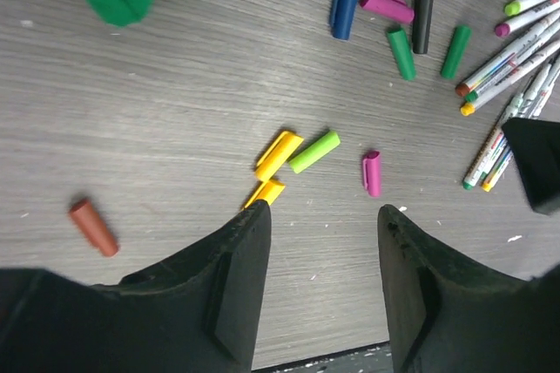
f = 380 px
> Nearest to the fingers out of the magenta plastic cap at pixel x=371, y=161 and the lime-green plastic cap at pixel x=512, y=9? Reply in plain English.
The answer is the magenta plastic cap.
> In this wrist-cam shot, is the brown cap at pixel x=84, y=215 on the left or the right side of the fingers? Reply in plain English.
Should be left.
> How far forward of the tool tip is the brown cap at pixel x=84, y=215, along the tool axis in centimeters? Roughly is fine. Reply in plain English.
4 cm forward.
